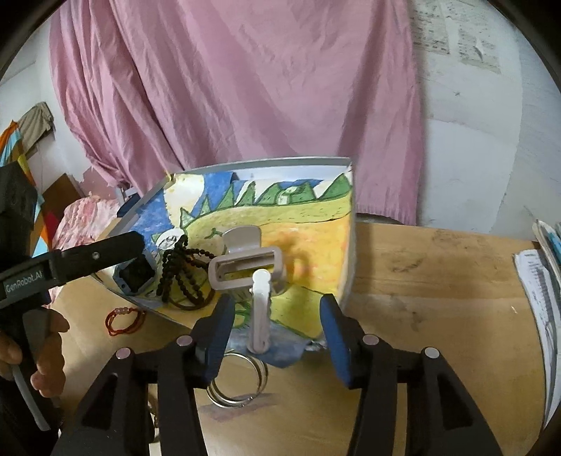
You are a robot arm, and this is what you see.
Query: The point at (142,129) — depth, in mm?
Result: Looks like 626 millimetres.
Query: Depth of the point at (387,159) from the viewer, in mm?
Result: That's 607 millimetres.
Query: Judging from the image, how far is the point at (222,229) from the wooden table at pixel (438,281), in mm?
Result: ~244 millimetres
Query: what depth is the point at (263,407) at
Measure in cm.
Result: Maybe 11.9 centimetres.
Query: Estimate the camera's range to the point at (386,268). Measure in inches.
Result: About 6.9 inches.
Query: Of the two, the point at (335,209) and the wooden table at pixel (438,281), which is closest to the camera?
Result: The wooden table at pixel (438,281) is nearer.
